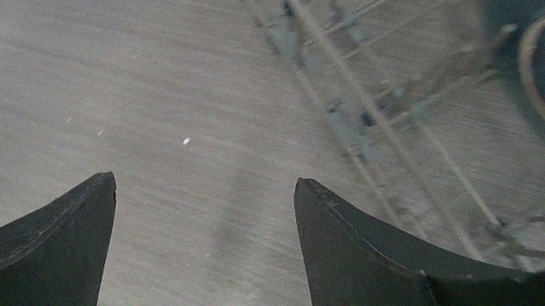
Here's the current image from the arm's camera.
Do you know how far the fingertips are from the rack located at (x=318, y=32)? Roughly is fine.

101 millimeters

